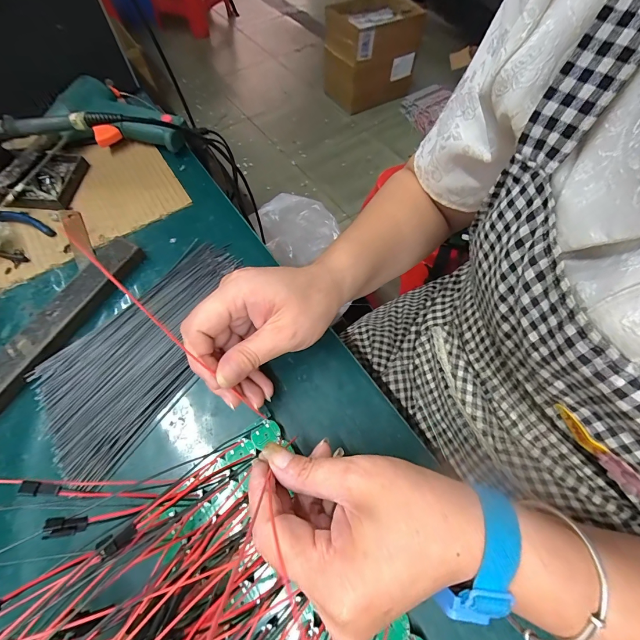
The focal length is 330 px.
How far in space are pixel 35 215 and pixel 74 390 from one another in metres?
0.229

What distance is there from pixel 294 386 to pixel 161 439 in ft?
0.362

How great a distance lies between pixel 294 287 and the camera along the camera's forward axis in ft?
0.726

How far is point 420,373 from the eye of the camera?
36.1 centimetres

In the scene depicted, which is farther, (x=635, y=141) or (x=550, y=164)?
(x=550, y=164)

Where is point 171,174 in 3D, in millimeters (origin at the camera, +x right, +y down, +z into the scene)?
(-169, -165, 374)

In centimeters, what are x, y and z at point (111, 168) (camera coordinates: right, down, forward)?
(-24.6, -17.9, 38.8)

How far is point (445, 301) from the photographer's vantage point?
1.281 feet

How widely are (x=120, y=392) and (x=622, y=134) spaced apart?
0.355 m

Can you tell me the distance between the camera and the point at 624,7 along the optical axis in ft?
0.492

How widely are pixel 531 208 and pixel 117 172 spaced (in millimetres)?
424

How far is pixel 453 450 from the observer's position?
1.090ft

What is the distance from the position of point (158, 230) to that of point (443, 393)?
0.342 m

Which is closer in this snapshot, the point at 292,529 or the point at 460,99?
the point at 292,529

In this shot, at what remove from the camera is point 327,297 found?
23.7 cm

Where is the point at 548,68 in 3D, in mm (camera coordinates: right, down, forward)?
(119, -131, 171)

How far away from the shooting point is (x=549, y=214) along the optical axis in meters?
0.180

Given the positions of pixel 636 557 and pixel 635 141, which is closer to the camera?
pixel 635 141

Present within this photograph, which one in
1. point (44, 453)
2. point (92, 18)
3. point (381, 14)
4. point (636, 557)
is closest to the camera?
point (636, 557)

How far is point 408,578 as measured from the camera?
0.456 feet

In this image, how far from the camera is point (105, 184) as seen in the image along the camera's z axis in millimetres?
377

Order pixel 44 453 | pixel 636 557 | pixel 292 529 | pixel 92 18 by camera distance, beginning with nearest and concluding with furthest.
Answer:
pixel 292 529, pixel 636 557, pixel 44 453, pixel 92 18

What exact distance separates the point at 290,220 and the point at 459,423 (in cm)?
52.9
